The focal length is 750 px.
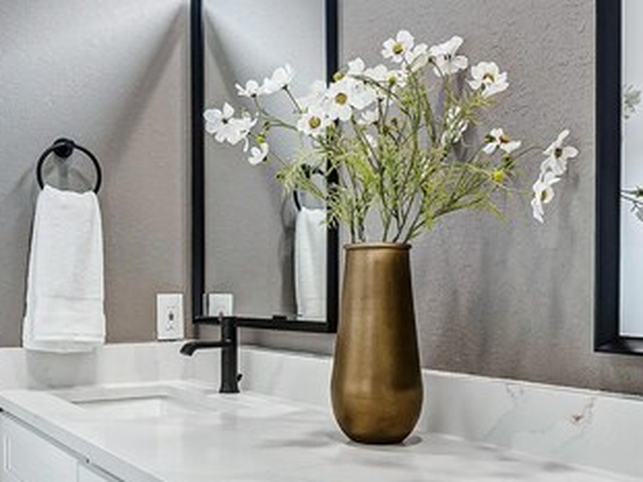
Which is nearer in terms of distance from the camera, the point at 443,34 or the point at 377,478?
the point at 377,478

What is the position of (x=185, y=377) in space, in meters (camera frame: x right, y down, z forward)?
(-0.36, 0.36, 1.91)

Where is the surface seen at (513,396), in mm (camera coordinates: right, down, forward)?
(280, 230, 1115)

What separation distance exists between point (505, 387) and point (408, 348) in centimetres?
16

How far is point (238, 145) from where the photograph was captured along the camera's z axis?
5.99 feet

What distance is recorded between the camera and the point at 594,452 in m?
1.01

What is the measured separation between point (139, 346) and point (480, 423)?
3.27ft

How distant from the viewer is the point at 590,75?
1120 millimetres

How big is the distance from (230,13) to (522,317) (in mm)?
1129

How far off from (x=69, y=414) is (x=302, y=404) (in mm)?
477

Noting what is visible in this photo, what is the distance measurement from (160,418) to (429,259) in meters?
0.56

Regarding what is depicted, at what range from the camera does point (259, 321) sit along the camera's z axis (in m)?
1.75

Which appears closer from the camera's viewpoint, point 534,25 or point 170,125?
point 534,25

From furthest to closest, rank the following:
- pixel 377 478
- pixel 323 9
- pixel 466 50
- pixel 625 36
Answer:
pixel 323 9, pixel 466 50, pixel 625 36, pixel 377 478

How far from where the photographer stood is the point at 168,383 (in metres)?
1.83

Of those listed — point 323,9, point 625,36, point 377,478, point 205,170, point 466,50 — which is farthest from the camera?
point 205,170

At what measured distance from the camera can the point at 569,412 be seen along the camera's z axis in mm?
1042

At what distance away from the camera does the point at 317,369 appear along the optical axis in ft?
4.99

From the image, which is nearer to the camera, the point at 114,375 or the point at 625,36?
the point at 625,36

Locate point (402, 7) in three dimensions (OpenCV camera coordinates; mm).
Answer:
(145, -430, 1455)

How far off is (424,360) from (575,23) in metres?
0.59

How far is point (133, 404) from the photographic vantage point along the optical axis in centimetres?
167

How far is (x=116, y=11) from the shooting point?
74.8 inches
